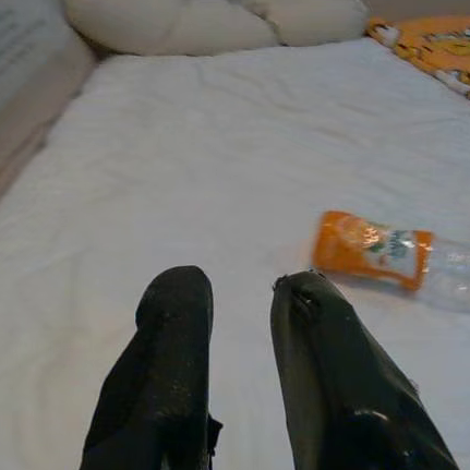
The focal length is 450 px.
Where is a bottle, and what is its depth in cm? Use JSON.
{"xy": [410, 260], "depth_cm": 37.3}
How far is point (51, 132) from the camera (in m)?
0.74
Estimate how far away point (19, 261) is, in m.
0.46
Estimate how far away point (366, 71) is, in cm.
89.3
